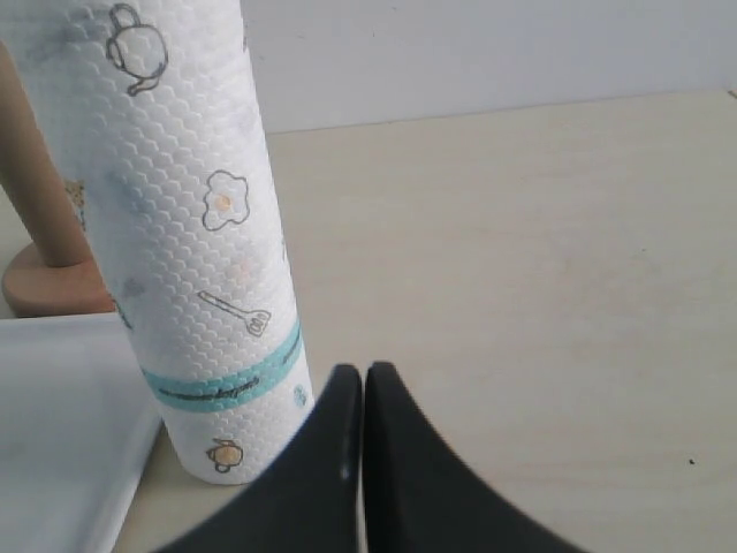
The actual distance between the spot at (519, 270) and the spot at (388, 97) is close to 12.1 inches.
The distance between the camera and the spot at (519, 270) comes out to 16.1 inches.
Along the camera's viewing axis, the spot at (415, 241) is 17.9 inches out.
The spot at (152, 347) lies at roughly 9.8 inches from the camera.
